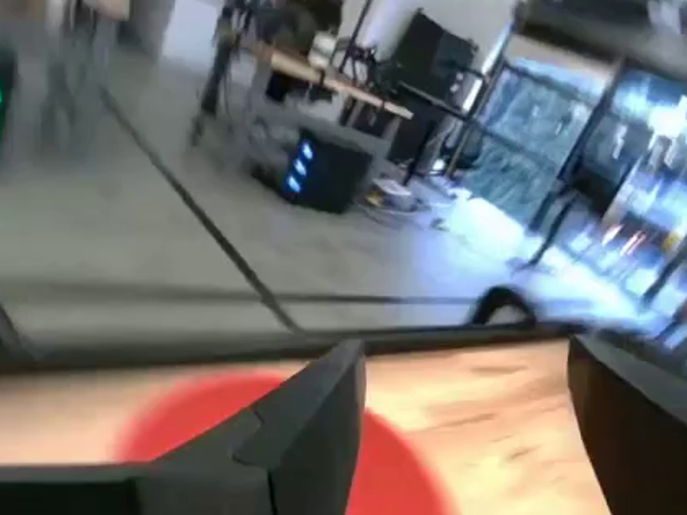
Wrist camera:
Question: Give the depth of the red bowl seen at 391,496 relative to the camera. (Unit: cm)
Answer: ~27.6 centimeters

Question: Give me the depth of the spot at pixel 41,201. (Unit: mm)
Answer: ~2355 millimeters

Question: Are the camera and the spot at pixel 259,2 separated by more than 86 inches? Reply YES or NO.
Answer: YES

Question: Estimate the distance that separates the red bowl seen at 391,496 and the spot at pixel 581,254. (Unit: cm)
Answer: ~450.5 centimeters

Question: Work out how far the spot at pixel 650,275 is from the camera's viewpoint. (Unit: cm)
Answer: ~390.4 centimeters

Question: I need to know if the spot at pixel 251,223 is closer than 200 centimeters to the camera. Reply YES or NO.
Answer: NO

